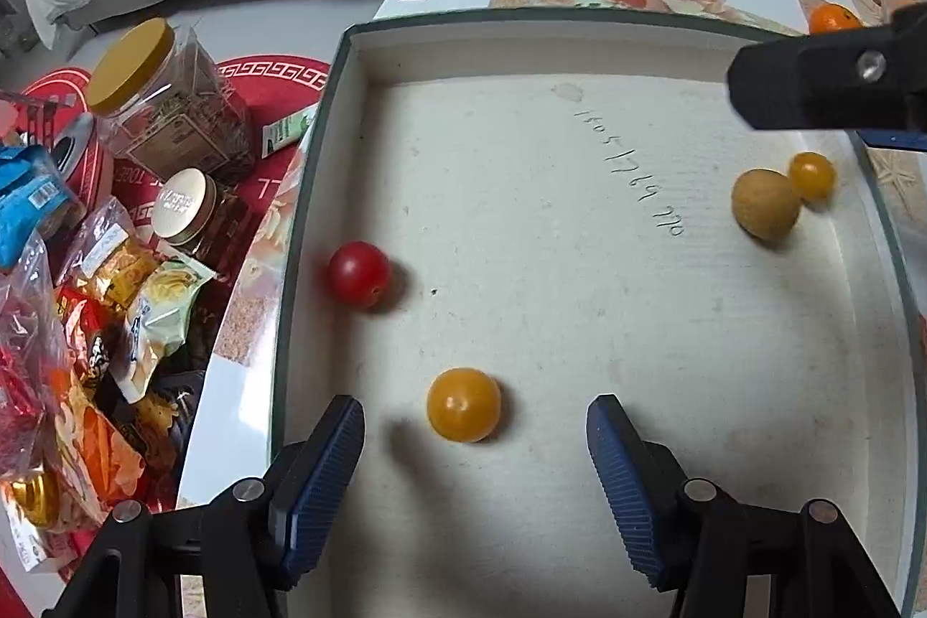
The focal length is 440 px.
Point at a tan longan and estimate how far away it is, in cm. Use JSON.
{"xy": [766, 204], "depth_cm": 12.8}
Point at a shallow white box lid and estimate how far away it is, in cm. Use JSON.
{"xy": [355, 44], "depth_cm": 16.2}
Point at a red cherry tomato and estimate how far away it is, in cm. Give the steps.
Pixel: (360, 273)
Endpoints: (329, 260), (391, 291)
Apparent span = √((391 - 329)² + (291 - 260)²) = 69 px
Real span ≈ 2.2 cm
Distance from the camera = focal length · real span / apparent span = 440 · 2.2 / 69 = 14.0 cm
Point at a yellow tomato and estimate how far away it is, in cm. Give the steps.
Pixel: (463, 404)
Endpoints: (425, 405), (502, 405)
Apparent span = 502 - 425 = 77 px
Real span ≈ 2.2 cm
Distance from the camera = focal length · real span / apparent span = 440 · 2.2 / 77 = 12.6 cm
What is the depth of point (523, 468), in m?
0.128
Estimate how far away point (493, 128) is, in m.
0.169
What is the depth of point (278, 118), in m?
0.443
